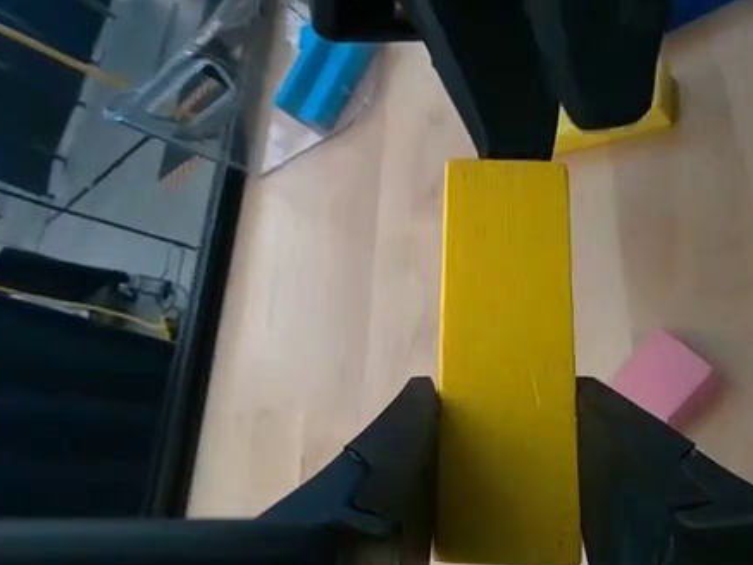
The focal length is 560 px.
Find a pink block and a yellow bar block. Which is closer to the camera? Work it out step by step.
Pink block: pixel (662, 371), depth ≈ 18.2 cm
Yellow bar block: pixel (507, 324), depth ≈ 9.9 cm
Comparison: 9.9 < 18.2
Closer: yellow bar block
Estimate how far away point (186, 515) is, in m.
0.354
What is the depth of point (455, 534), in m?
0.090
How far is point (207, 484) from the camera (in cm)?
35.1
